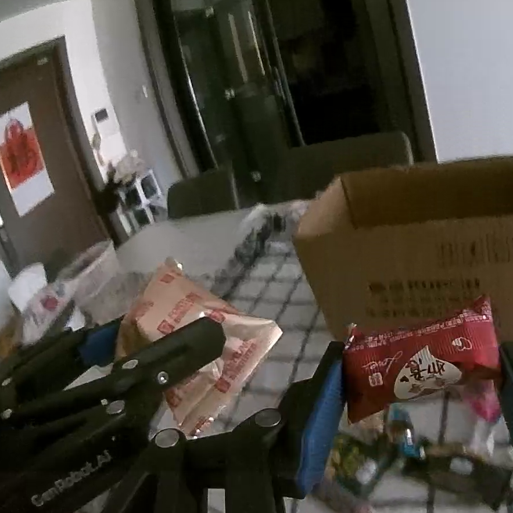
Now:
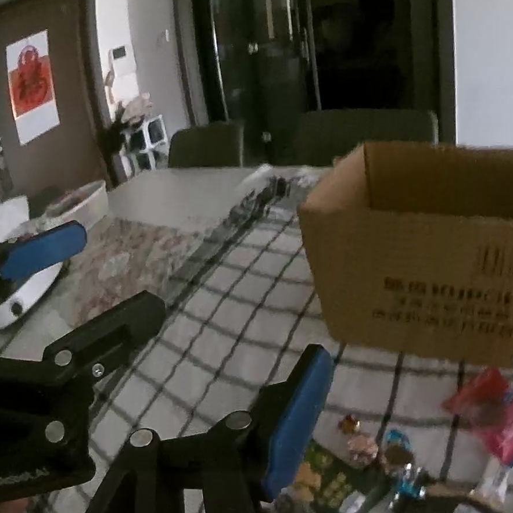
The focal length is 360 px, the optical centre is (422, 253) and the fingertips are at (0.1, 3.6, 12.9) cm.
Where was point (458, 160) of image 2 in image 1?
[420, 175]
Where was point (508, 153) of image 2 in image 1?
[462, 163]
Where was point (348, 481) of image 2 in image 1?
[361, 452]
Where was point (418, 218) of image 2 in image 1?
[386, 230]
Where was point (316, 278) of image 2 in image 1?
[317, 295]
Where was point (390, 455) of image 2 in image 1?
[393, 427]
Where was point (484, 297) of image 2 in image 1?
[450, 285]
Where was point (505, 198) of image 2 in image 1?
[464, 201]
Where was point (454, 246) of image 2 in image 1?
[417, 248]
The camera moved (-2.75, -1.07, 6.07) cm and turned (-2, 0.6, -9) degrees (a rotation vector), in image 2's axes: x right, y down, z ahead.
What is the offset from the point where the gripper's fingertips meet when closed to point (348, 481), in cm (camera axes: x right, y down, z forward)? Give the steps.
Same point in image 1: (361, 452)
Lens distortion: too large to triangulate
Depth by eye ≈ 21.2 cm
Right of the camera ≈ -5.2 cm
Down from the camera ≈ 16.0 cm
Offset = (right, down, depth) - fingertips = (-5.2, 16.0, 21.2) - (0.1, 3.6, 12.9) = (-5.3, 12.4, 8.3) cm
Between the fingers? no
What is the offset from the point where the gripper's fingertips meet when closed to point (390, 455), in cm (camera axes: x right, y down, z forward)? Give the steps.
Same point in image 1: (393, 427)
Lens distortion: too large to triangulate
Depth by eye ≈ 22.4 cm
Right of the camera ≈ -2.3 cm
Down from the camera ≈ 14.2 cm
Offset = (right, down, depth) - fingertips = (-2.3, 14.2, 22.4) - (0.1, 3.6, 12.9) = (-2.4, 10.6, 9.5) cm
Between the fingers? no
